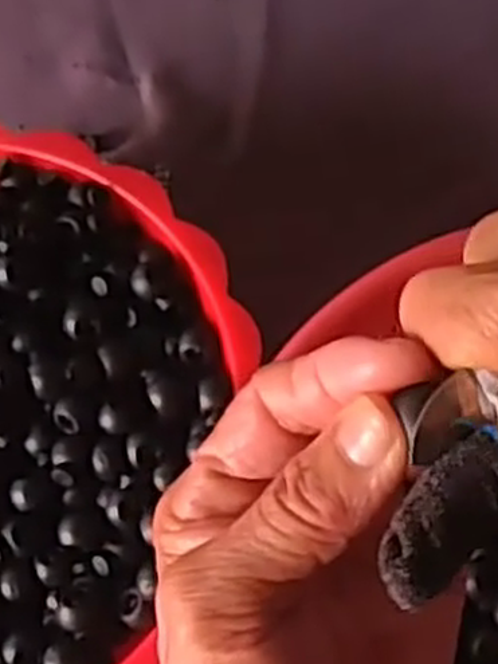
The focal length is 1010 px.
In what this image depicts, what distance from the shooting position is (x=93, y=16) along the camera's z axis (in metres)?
0.524

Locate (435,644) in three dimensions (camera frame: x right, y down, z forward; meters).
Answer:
(0.043, 0.072, 0.223)

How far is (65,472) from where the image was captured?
0.372 meters

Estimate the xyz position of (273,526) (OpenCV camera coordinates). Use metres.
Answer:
(0.005, 0.037, 0.191)

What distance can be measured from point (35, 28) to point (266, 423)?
0.371 metres

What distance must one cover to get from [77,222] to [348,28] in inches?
7.46

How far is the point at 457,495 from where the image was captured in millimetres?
175

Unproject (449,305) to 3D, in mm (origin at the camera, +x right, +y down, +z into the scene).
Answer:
(37, -5, 182)

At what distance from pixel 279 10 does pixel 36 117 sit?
5.14 inches

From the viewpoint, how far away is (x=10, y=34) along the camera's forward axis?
0.524 metres

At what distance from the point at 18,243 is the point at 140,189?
0.168 feet

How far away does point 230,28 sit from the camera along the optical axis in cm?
51.3

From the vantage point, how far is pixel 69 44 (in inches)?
20.48

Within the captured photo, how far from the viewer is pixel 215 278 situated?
387 mm

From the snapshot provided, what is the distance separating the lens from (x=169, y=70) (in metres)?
0.509

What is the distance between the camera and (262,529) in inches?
7.54
